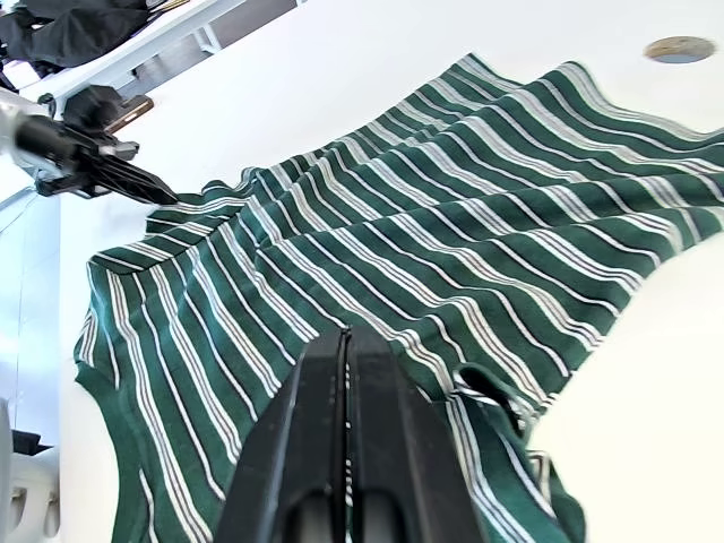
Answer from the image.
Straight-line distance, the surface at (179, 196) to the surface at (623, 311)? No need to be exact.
approx. 400 mm
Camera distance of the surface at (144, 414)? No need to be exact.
approx. 239 mm
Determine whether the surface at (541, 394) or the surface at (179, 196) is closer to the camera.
the surface at (541, 394)
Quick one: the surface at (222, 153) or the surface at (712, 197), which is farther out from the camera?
the surface at (222, 153)
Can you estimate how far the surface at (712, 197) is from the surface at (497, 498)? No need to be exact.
approx. 220 mm
